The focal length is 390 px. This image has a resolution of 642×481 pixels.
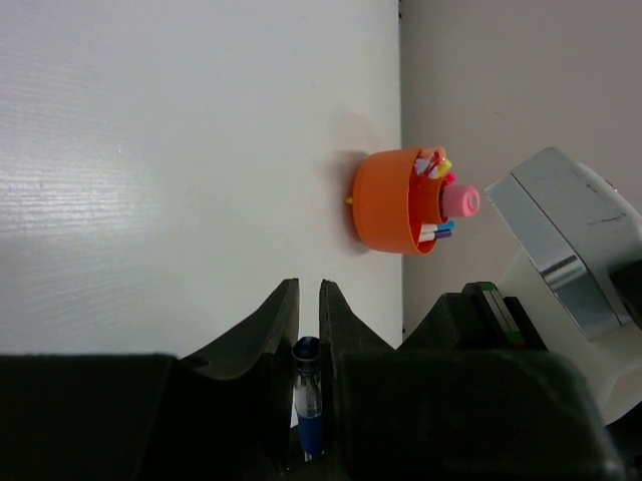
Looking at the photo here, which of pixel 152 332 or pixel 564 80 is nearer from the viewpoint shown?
pixel 152 332

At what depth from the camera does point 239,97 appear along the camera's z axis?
1.208ft

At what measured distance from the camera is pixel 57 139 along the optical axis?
241mm

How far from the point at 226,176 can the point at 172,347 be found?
15.4 centimetres

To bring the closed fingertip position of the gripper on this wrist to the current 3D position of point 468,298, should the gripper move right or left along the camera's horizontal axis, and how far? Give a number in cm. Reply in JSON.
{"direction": "right", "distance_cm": 6.1}

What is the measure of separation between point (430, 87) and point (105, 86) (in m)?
0.629

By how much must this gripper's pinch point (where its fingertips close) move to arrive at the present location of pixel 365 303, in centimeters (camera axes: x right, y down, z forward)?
(7.0, 7.8, 45.9)

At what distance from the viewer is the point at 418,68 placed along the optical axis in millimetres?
758

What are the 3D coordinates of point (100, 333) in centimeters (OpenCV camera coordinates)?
(-15.3, 6.3, 26.7)

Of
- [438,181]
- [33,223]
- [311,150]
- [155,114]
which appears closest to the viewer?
[33,223]

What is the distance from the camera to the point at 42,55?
23.2 centimetres

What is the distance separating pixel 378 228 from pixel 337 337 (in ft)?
1.433

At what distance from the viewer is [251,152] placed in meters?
0.385

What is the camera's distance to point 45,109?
0.234m

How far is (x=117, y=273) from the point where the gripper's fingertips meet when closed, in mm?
189

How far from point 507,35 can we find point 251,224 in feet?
1.911

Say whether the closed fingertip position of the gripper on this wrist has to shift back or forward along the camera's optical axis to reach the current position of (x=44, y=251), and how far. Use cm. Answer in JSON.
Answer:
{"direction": "forward", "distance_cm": 8.8}

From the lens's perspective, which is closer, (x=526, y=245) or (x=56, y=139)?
(x=526, y=245)

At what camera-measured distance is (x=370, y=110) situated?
0.601m

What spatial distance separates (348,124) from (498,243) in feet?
1.234

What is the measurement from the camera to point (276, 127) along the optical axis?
415 millimetres

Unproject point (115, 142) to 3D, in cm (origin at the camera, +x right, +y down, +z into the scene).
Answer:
(-14.5, -6.8, 27.1)

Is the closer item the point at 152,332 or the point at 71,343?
the point at 71,343

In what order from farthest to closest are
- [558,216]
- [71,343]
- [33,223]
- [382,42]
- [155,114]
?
[382,42], [155,114], [71,343], [33,223], [558,216]

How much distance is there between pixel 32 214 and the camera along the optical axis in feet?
0.757

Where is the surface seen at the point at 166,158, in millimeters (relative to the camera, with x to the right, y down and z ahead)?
(-124, -64, 305)

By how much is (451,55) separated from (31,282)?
736 millimetres
